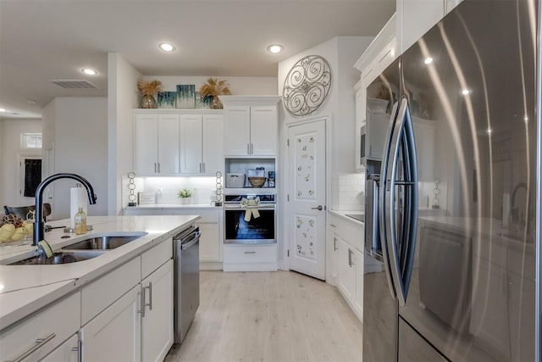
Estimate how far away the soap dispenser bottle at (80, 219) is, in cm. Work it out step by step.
Edges: (80, 207), (80, 234)
True size ≈ 17.3 cm
Size in pixels = 234 − 207 = 27 px
Focal length ≈ 270 px
Depth = focal length × true size / size in pixels = 270 × 17.3 / 27 = 173.0 cm
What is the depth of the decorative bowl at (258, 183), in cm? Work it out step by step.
Edges: (248, 180), (266, 180)
True size ≈ 26.2 cm
Size in pixels = 266 − 248 = 18 px
Depth = focal length × true size / size in pixels = 270 × 26.2 / 18 = 393.0 cm
